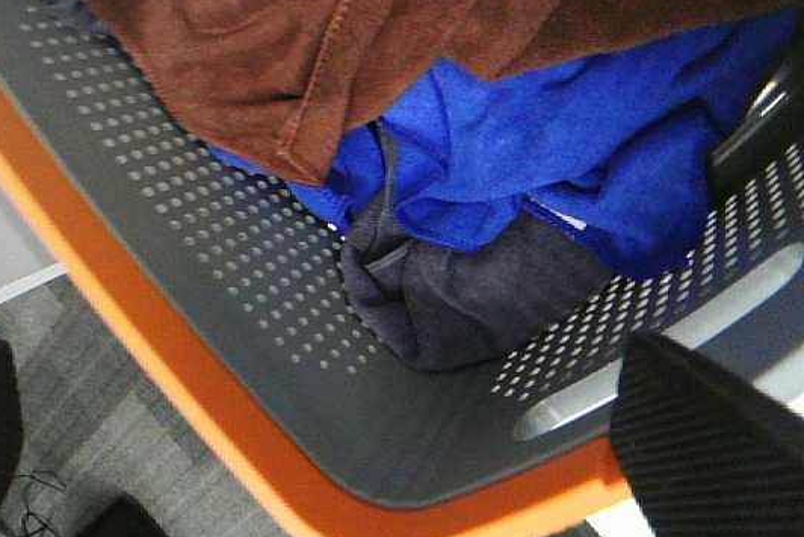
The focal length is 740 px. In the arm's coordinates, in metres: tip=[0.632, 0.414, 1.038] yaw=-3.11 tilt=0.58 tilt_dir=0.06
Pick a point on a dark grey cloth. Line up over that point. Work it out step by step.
Dark grey cloth: pixel (472, 295)
Where the gripper would land: (618, 109)
Gap right in the picture ≈ -0.048 m
Gap up in the picture ≈ -0.098 m
Picture right, in the arm's axes = (cos(yaw), sin(yaw)) = (cos(-3.11), sin(-3.11)) = (-1.000, -0.032)
Picture up, in the arm's axes = (-sin(yaw), cos(yaw)) = (0.032, -1.000)
Move = gap right × picture right + gap up × picture up = -0.048 × (-1.000, -0.032) + (-0.098) × (0.032, -1.000) = (0.045, 0.100) m
New position = tip + move = (0.632, 0.414) + (0.045, 0.100) = (0.677, 0.514) m
Length of the move = √(0.045² + 0.100²) = 0.110 m
Lined up before moving (within 0.02 m)? 0.110 ≥ 0.02, so no
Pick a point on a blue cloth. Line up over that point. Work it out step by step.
Blue cloth: pixel (562, 153)
Where the gripper would land: (618, 109)
Gap right in the picture ≈ -0.017 m
Gap up in the picture ≈ -0.019 m
Picture right, in the arm's axes = (cos(yaw), sin(yaw)) = (cos(-3.11), sin(-3.11)) = (-1.000, -0.032)
Picture up, in the arm's axes = (-sin(yaw), cos(yaw)) = (0.032, -1.000)
Move = gap right × picture right + gap up × picture up = -0.017 × (-1.000, -0.032) + (-0.019) × (0.032, -1.000) = (0.016, 0.020) m
New position = tip + move = (0.632, 0.414) + (0.016, 0.020) = (0.648, 0.434) m
Length of the move = √(0.016² + 0.020²) = 0.026 m
Lined up before moving (within 0.02 m)? 0.026 ≥ 0.02, so no
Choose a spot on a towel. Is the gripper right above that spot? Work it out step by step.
Towel: pixel (292, 0)
Where the gripper would land: (618, 109)
Gap right in the picture ≈ -0.146 m
Gap up in the picture ≈ 0.031 m
Picture right, in the arm's axes = (cos(yaw), sin(yaw)) = (cos(-3.11), sin(-3.11)) = (-1.000, -0.032)
Picture up, in the arm's axes = (-sin(yaw), cos(yaw)) = (0.032, -1.000)
Move = gap right × picture right + gap up × picture up = -0.146 × (-1.000, -0.032) + 0.031 × (0.032, -1.000) = (0.147, -0.026) m
New position = tip + move = (0.632, 0.414) + (0.147, -0.026) = (0.779, 0.388) m
Length of the move = √(0.147² + (-0.026)²) = 0.149 m
Lined up (within 0.02 m)? 0.149 ≥ 0.02, so no
